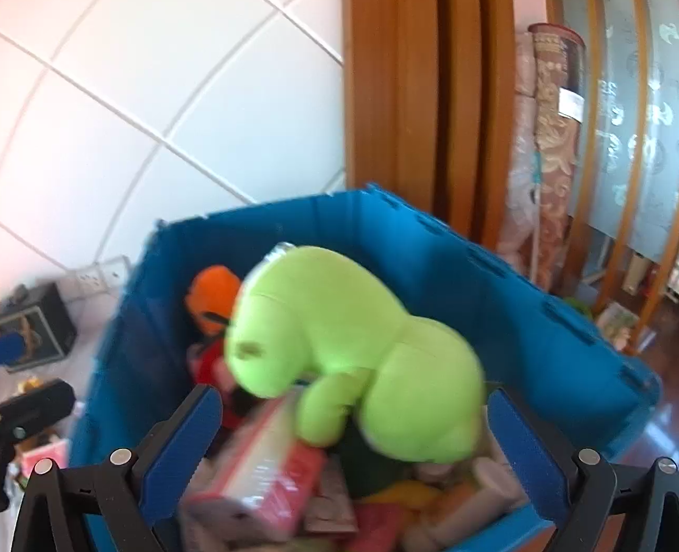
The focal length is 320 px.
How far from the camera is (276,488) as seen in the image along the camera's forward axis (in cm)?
15.9

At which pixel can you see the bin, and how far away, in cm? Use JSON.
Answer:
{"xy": [545, 311], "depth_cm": 24.4}

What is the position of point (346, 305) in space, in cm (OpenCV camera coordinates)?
(0.4, 1.9, 20.9)

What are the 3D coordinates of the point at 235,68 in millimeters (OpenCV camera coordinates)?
(-248, -485, 618)

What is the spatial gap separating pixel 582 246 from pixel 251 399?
1.370m

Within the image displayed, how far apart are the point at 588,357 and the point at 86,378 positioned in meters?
0.845

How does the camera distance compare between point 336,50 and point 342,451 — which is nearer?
point 342,451

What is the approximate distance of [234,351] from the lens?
196mm

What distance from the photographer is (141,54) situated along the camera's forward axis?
510 millimetres

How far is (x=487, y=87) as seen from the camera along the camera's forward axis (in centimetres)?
71.2

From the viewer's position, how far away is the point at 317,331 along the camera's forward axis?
20.1 cm

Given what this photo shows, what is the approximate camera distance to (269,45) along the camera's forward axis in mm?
616

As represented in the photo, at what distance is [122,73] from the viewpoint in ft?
1.678

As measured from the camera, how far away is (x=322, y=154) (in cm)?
79.8

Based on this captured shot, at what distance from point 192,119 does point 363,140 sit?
0.406 metres

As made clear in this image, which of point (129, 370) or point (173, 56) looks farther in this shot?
point (173, 56)

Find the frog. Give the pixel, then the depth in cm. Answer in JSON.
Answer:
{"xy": [356, 348], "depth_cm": 20.3}

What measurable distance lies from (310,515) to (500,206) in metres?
0.942

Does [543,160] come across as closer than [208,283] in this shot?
No
